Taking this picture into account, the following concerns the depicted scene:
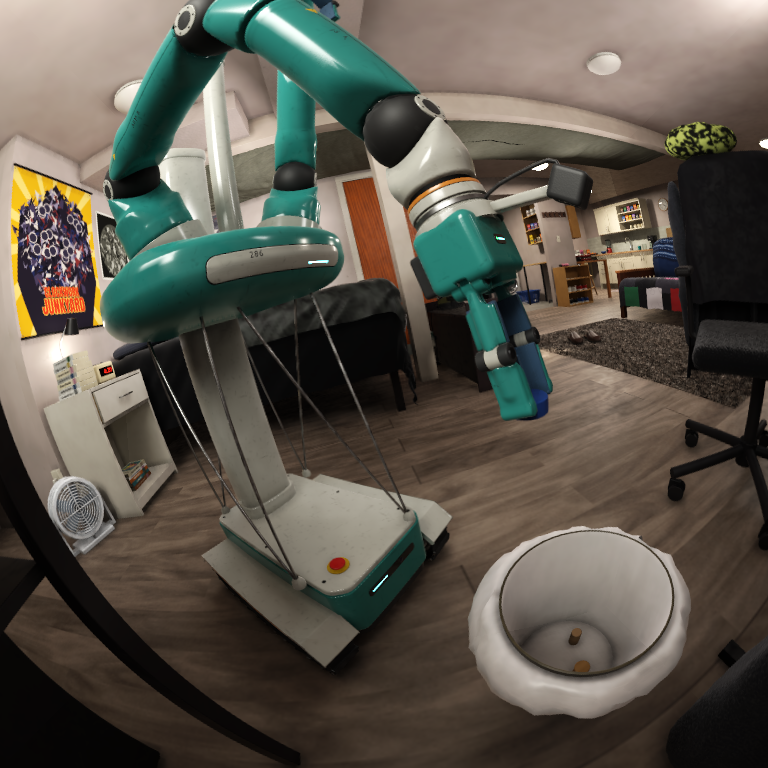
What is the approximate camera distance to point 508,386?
0.695 feet

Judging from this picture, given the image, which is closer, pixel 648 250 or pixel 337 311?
pixel 337 311

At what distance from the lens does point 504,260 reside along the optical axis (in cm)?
20.4

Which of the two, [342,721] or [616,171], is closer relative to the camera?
[342,721]

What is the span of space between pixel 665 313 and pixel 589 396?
9.802ft

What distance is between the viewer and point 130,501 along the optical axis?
1.231m

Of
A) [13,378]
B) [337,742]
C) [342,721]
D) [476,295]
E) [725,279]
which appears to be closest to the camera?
[476,295]

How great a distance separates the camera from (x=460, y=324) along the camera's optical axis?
202.7 cm

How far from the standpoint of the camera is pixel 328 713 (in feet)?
1.337

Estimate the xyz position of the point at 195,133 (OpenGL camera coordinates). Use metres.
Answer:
(-1.298, 1.725, -1.536)

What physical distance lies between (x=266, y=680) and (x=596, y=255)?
9.310 metres

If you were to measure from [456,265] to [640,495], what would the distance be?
1.024 m

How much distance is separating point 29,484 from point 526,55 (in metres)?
3.058

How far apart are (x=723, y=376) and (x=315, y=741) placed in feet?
7.771

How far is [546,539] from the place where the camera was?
47.7cm

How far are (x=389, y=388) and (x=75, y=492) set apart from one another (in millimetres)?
2197

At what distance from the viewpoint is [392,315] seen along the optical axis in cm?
178.1

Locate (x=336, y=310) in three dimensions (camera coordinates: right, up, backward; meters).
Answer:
(-0.253, 0.391, -1.711)

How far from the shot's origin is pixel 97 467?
1.166 m

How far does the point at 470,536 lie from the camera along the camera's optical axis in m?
0.861

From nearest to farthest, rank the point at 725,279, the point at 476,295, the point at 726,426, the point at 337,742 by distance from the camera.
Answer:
the point at 476,295 → the point at 337,742 → the point at 725,279 → the point at 726,426

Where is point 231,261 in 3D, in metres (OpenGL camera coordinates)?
(-0.218, 0.175, -0.413)
